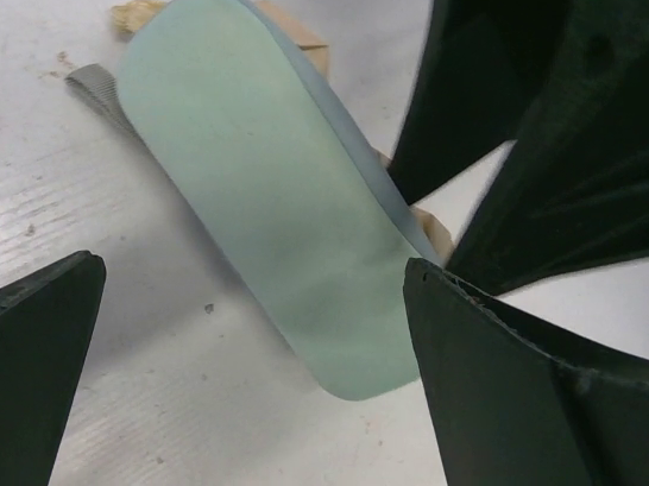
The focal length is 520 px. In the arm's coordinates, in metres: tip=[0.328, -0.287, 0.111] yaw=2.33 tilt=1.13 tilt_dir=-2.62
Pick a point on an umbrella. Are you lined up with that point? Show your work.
Umbrella: pixel (266, 189)
Going straight down, the gripper lands at: (162, 280)
Offset right in the picture ≈ 0.018 m
Offset up in the picture ≈ 0.029 m
Picture right, in the arm's axes = (cos(yaw), sin(yaw)) = (cos(2.33), sin(2.33)) = (-0.688, 0.725)
Picture up, in the arm's axes = (-sin(yaw), cos(yaw)) = (-0.725, -0.688)
Move = offset right × picture right + offset up × picture up = 0.018 × (-0.688, 0.725) + 0.029 × (-0.725, -0.688) = (-0.033, -0.007) m
Goal = tip + move = (0.328, -0.287) + (-0.033, -0.007) = (0.295, -0.294) m
Length of the move = √((-0.033)² + (-0.007)²) = 0.034 m
Lined up (within 0.02 m)? 0.034 ≥ 0.02, so no
